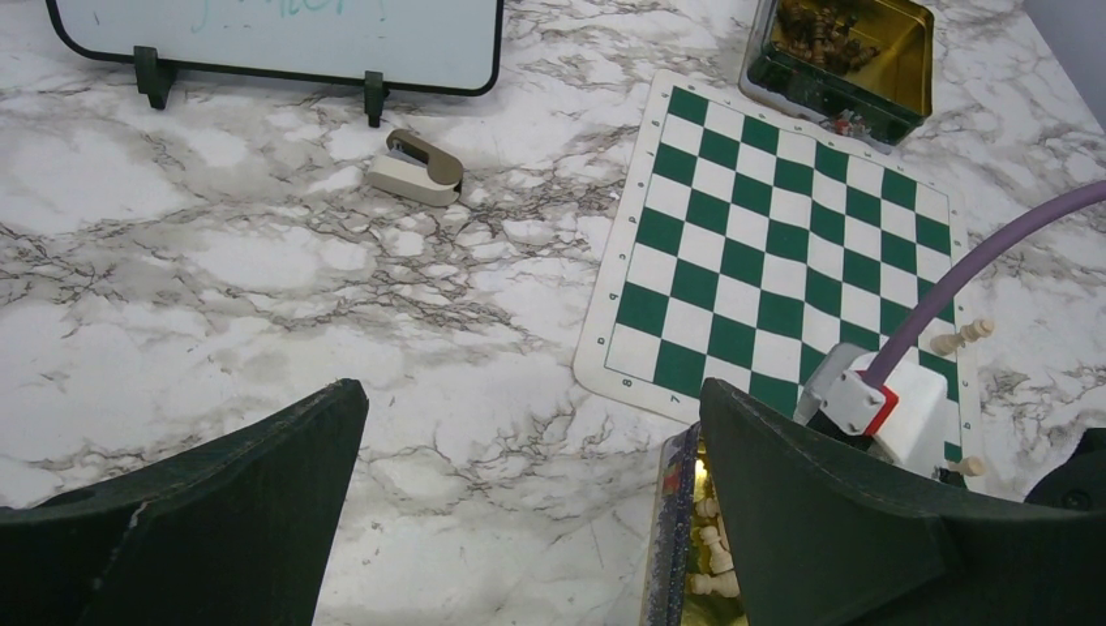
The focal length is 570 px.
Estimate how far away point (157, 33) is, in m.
0.386
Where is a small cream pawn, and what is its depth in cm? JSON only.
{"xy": [716, 560], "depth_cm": 35.2}
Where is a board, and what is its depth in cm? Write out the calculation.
Location: (424, 42)
Endpoints: (71, 47), (498, 47)
Size in pixels = 498 - 71 = 427 px
Actual size ≈ 29.2 cm
Distance = focal length · actual size / size in pixels = 570 · 29.2 / 427 = 39.0 cm
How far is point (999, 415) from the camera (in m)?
0.465
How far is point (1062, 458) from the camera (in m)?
0.461
